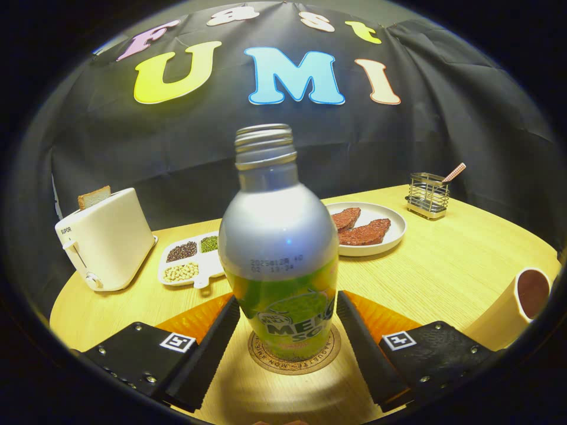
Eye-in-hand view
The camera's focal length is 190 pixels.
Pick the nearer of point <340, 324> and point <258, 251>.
Point <258, 251>

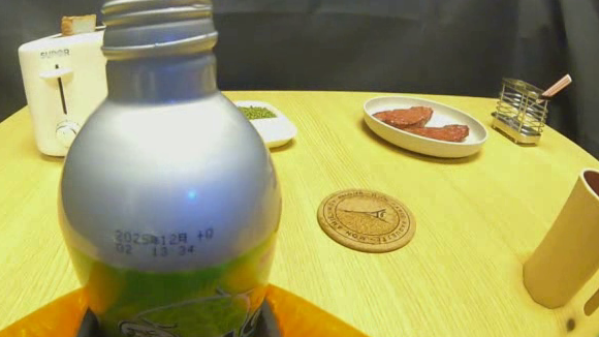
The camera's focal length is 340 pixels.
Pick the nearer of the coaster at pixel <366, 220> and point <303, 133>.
The coaster at pixel <366, 220>

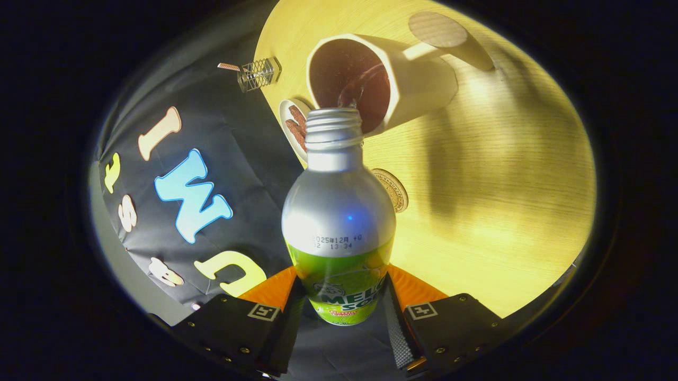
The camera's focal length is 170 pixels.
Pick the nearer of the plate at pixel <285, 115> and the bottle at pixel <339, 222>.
The bottle

